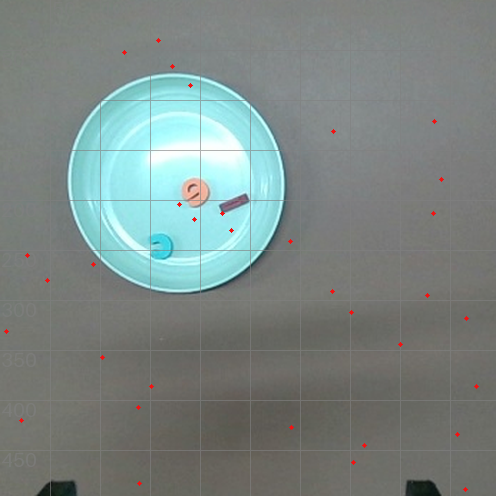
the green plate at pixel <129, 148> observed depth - 51.9 cm
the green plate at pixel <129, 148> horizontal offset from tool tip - left 12.9 cm
